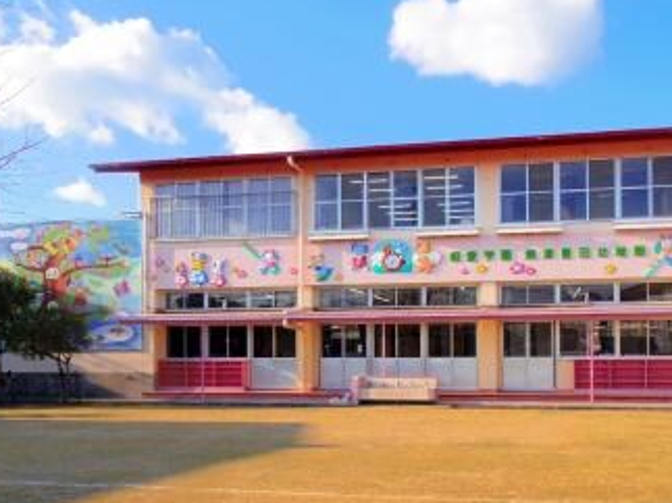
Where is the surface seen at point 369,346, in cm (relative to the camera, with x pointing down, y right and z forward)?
(296, 106, 2330)

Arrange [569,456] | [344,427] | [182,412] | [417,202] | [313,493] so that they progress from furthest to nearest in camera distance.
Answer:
[417,202], [182,412], [344,427], [569,456], [313,493]

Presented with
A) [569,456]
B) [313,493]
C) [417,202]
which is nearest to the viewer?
[313,493]

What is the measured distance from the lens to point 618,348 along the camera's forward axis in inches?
825

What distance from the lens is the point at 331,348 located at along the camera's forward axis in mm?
23829

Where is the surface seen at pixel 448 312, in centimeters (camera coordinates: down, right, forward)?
(177, 324, 2136)

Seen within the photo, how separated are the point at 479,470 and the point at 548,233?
13.5m

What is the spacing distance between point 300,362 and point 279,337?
1117mm

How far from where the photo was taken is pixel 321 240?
23.7m

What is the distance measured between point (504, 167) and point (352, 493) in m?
16.1

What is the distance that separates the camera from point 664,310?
19.4m

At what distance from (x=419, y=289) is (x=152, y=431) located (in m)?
10.3

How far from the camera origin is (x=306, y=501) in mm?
7545

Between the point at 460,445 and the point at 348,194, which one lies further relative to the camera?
the point at 348,194

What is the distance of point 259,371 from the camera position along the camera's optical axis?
79.5 ft

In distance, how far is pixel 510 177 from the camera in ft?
73.4

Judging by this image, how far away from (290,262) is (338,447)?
1269 cm

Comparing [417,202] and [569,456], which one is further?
[417,202]

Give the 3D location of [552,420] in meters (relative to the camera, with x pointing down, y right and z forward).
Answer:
(3.70, 4.73, 15.86)

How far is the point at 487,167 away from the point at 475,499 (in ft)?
53.4

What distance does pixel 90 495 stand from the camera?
26.9ft

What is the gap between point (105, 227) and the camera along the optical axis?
26300 millimetres

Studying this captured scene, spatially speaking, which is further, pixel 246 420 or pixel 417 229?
pixel 417 229
